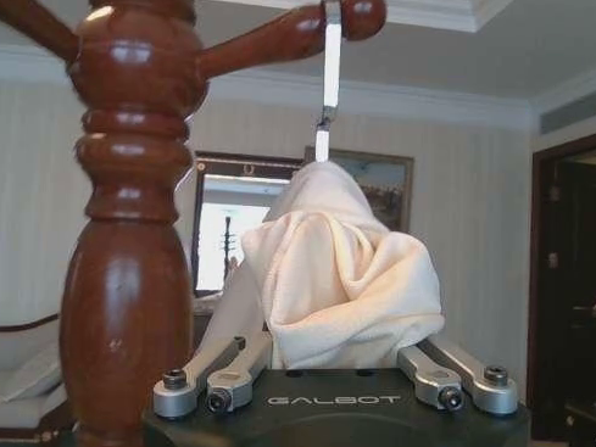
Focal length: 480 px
1. between point x=485, y=39 and the dark wooden coat stand at x=127, y=225 which is further from camera
Point x=485, y=39.
2. Give me the range from the camera to point x=367, y=146. In meters, please.
Around 3.48 meters.
3. What depth would a depth sensor at the camera report for point x=111, y=90 in meters?
Around 0.29 meters.
